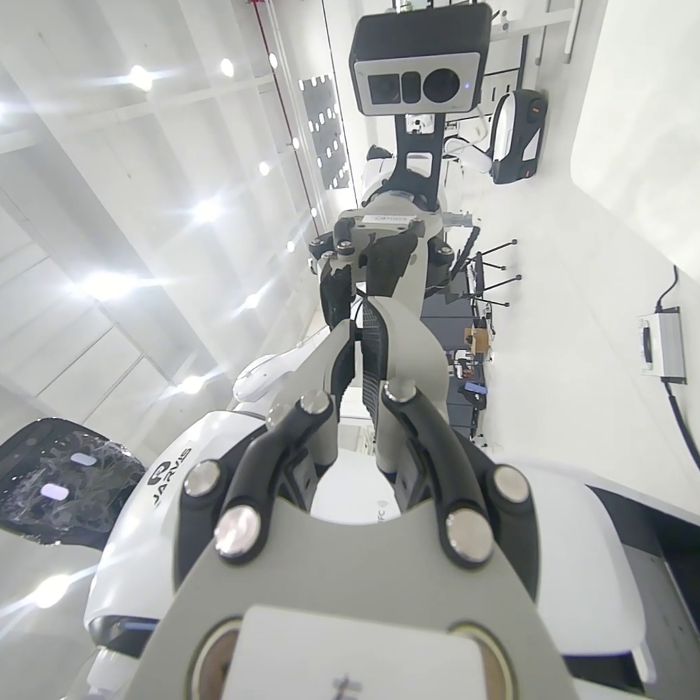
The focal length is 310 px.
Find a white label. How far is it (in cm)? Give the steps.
Position in the image: (289, 654)
Edge pixels: (235, 653), (480, 653)
Span in the image = 480 - 235 = 245 px
True span: about 3.5 cm
Depth = focal length * true span / span in the image = 310 * 3.5 / 245 = 4.4 cm
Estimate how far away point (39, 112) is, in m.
3.331
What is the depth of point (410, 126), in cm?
21.9
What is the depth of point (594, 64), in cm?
45.0
